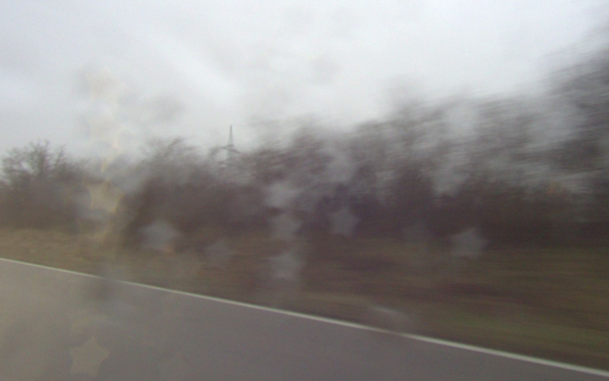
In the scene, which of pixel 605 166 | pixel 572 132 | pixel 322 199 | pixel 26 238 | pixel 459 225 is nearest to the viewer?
pixel 605 166

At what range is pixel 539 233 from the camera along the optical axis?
28.6ft

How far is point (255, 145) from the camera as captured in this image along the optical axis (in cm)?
1830

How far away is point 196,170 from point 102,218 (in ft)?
27.2

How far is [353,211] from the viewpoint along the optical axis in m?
11.9

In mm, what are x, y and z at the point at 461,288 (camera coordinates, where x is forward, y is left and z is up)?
(8307, -2916, -1760)

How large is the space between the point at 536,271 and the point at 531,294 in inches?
27.7

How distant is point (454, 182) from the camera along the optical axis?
10.4 metres

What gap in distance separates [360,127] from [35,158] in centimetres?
3266

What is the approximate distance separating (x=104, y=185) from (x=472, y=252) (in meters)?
19.6

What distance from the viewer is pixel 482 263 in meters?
8.65

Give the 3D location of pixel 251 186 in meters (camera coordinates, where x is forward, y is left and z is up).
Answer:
(16.62, 1.93, 0.14)

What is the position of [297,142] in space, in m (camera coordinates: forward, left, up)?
(14.76, 0.23, 1.51)

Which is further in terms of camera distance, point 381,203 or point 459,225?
point 381,203

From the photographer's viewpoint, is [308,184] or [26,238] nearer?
[308,184]

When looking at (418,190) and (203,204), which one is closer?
(418,190)

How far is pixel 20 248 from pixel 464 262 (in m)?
23.8

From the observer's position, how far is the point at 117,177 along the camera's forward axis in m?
23.5

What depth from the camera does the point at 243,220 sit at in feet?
49.0

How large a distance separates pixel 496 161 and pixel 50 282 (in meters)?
10.9

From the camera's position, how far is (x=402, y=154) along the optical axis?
1265 cm

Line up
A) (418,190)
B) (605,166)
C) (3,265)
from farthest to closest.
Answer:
(3,265), (418,190), (605,166)

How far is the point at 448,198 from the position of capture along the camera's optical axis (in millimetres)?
10113
